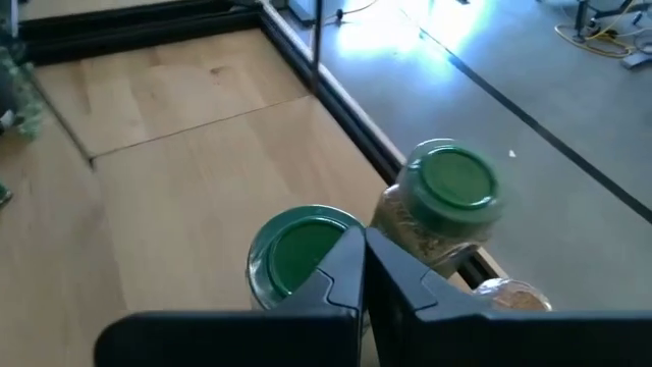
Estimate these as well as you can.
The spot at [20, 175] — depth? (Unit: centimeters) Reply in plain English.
Roughly 29.1 cm.

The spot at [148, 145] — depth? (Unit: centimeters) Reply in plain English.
Roughly 26.7 cm.

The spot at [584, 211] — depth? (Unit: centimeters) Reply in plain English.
Roughly 138.5 cm.

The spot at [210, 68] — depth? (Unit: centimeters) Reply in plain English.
Roughly 41.1 cm.

